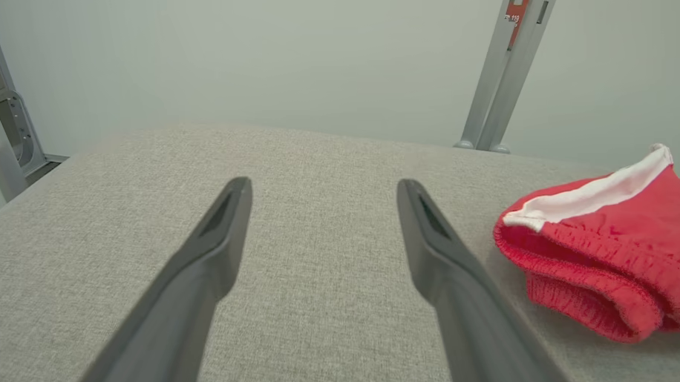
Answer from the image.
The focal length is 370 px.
### What's the distance to the garment seen at 643,250 from the camera position, in metres? Reply in plain English.
The camera is separated from the garment seen at 643,250 by 0.192 metres.

### Pixel 93,251 closer than 0.18 metres to the lens?
no

### camera to pixel 577,306 longer than camera to pixel 204,142?
no

### Give the depth of pixel 298,156 relative to the camera. Report lengths in metres. Reply in plain English.
The depth of pixel 298,156 is 0.366 metres.

### Tell me the distance from the viewpoint to pixel 346,224. Report lengths in metres. Reply in plain English.
From the viewpoint of this photo, pixel 346,224 is 0.281 metres away.

### Compute the norm of the vector from pixel 93,251 to the garment seen at 643,250. Report lengths in metres. Reply in plain English.
A string stretched from pixel 93,251 to the garment seen at 643,250 would measure 0.332 metres.

### What's the camera's distance to pixel 496,310, in metres? Reply in plain English.
Pixel 496,310 lies at roughly 0.071 metres from the camera.

### What distance is pixel 289,327 from the camera at, in metres? Reply in plain English.
Judging by eye, pixel 289,327 is 0.209 metres from the camera.

